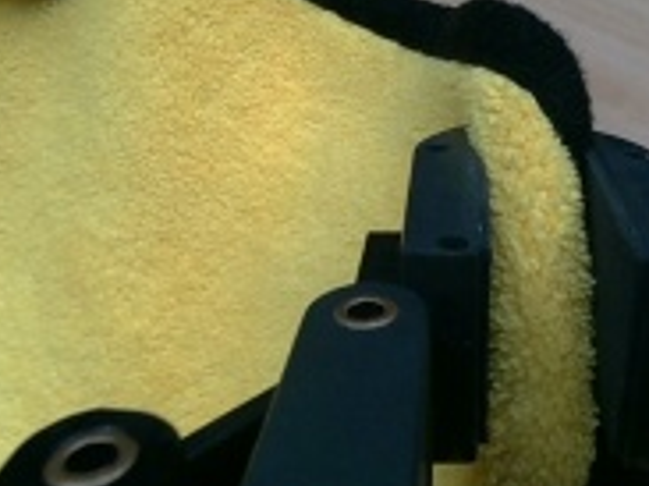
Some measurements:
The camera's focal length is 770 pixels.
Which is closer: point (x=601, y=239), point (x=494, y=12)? point (x=601, y=239)
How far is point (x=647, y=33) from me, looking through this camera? approximately 0.374 meters
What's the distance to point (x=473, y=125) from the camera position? approximately 0.101 meters
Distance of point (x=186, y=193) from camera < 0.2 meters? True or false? true
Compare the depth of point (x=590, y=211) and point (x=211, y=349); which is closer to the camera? point (x=590, y=211)
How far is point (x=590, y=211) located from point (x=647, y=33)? approximately 0.335 meters
